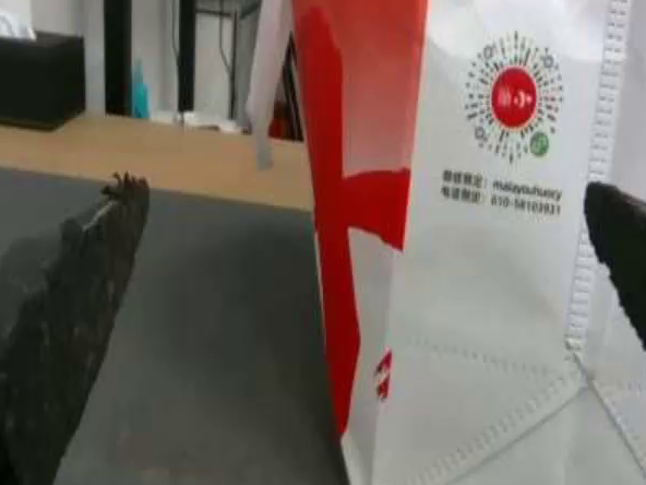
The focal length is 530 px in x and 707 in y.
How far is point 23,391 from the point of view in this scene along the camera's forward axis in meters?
0.09

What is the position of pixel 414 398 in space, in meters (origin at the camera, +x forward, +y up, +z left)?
(0.281, -0.060, -0.048)

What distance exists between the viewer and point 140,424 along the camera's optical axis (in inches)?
14.38

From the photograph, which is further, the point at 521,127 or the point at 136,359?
the point at 136,359

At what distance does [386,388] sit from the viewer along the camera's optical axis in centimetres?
28.2

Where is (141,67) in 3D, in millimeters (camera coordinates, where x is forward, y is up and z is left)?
(1162, 291, 401)

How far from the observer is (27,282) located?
3.86 inches

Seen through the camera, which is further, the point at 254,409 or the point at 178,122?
the point at 178,122

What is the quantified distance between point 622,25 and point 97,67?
1.07 meters

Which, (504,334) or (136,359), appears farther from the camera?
(136,359)

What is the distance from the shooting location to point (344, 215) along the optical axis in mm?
291

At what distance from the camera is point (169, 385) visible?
1.299ft

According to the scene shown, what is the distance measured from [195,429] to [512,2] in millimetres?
277

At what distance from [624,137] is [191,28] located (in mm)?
1440

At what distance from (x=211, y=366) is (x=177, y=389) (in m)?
0.03

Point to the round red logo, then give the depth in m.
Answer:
(514,95), 0.243 m

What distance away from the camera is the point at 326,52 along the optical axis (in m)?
0.28

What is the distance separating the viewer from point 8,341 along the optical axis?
0.09m
